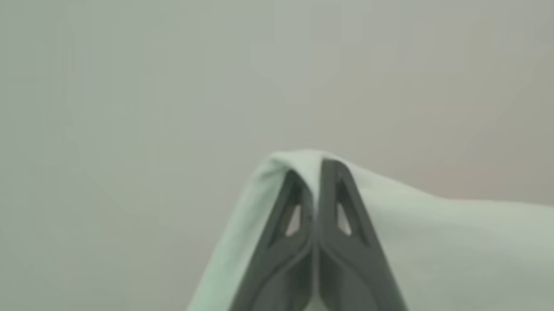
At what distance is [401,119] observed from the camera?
13.98 inches

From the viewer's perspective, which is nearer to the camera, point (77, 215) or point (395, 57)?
point (77, 215)

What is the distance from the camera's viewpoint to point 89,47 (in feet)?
0.930

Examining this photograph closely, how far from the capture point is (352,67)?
33.6 cm

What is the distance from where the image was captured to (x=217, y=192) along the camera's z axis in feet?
1.042

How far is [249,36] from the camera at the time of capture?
0.311 metres

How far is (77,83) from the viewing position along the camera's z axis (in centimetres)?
28.4

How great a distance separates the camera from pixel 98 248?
298mm

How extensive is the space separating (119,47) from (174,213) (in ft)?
0.365

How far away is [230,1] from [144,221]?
15.5cm

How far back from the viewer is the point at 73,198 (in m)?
0.291

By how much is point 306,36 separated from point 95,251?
0.201 metres

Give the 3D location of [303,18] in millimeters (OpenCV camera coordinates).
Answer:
(19, -96, 321)

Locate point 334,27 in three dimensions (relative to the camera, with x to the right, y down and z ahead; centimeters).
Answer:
(4.2, -9.2, 32.8)

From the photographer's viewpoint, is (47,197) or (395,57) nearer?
(47,197)

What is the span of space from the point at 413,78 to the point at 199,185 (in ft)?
0.601

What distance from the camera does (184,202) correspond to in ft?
1.022

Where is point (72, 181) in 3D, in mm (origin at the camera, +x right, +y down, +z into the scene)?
(-125, 16, 289)

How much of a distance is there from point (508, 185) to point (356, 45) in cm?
19.6

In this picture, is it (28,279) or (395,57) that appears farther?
(395,57)

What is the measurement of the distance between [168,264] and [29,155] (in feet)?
0.356
